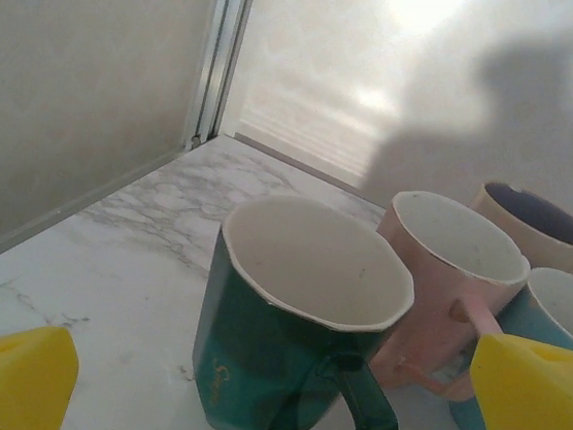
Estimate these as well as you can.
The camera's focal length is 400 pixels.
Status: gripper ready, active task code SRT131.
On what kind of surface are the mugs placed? A white, marble-patterned surface
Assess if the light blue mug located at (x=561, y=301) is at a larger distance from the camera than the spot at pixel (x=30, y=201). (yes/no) no
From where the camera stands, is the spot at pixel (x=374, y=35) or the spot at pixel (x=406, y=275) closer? the spot at pixel (x=406, y=275)
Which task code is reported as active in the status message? SRT131
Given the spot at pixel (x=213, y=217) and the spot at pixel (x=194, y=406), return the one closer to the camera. the spot at pixel (x=194, y=406)
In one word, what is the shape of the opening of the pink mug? Round
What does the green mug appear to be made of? The green mug appears to be made of glazed ceramic.
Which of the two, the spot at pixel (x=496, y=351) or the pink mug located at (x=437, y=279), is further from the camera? the pink mug located at (x=437, y=279)
